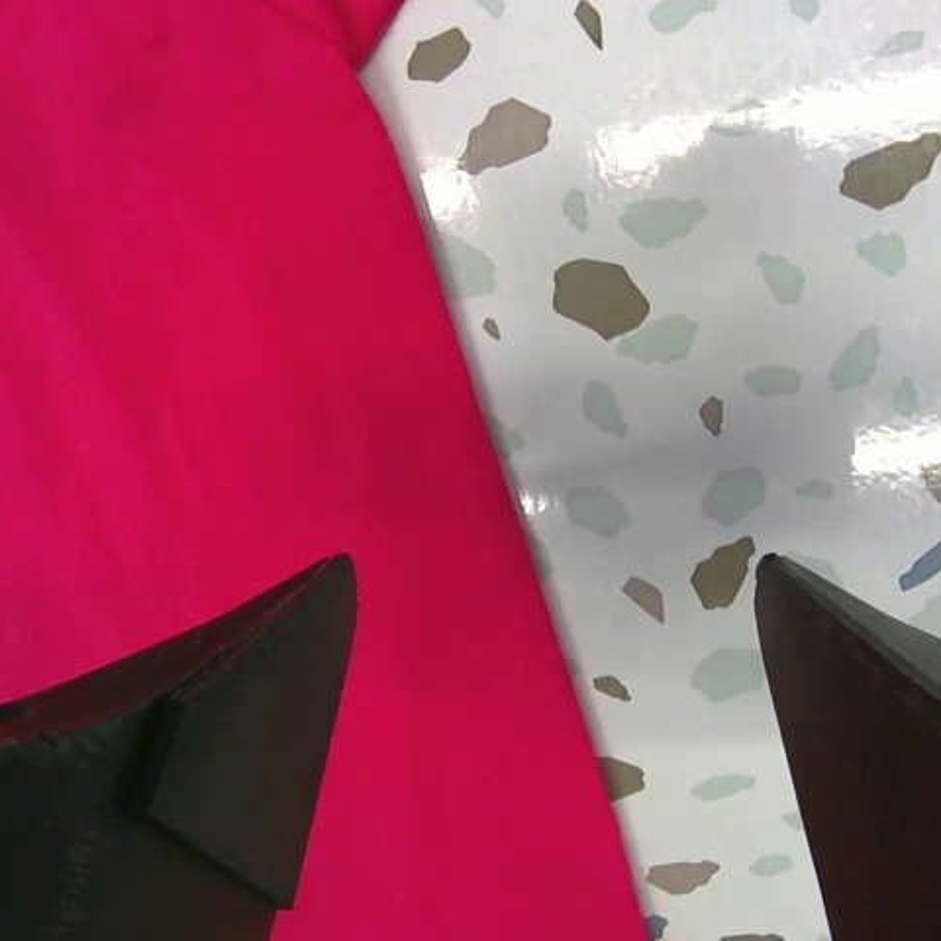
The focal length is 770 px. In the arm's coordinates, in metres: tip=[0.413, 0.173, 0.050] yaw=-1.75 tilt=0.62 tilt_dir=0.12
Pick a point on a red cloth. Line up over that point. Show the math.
Red cloth: at (195, 387)
Going straight down, the gripper lands at: (586, 515)
Offset right in the picture ≈ -0.098 m
Offset up in the picture ≈ 0.029 m
Picture right, in the arm's axes = (cos(yaw), sin(yaw)) = (cos(-1.75), sin(-1.75)) = (-0.178, -0.984)
Picture up, in the arm's axes = (-sin(yaw), cos(yaw)) = (0.984, -0.178)
Move = offset right * picture right + offset up * picture up = -0.098 * (-0.178, -0.984) + 0.029 * (0.984, -0.178) = (0.046, 0.091) m
New position = tip + move = (0.413, 0.173) + (0.046, 0.091) = (0.459, 0.264) m
Length of the move = sqrt(0.046^2 + 0.091^2) = 0.102 m
Lined up before moving (within 0.02 m)? 0.102 >= 0.02, so no
